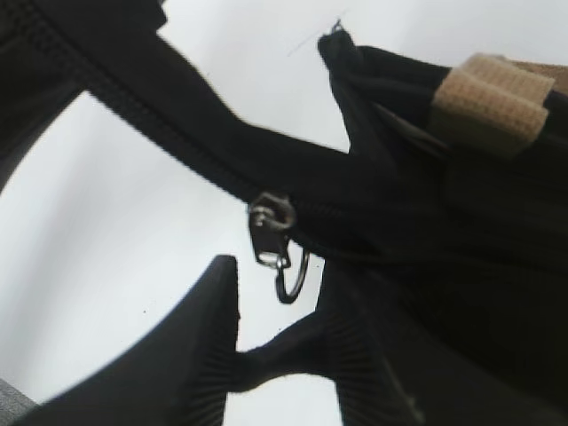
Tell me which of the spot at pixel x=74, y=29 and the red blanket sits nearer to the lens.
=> I can't find the red blanket in this picture.
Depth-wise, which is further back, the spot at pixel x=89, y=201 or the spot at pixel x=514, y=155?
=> the spot at pixel x=89, y=201
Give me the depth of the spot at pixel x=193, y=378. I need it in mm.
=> 67 mm
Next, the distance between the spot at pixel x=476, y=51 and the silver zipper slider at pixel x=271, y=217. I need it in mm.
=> 254 mm
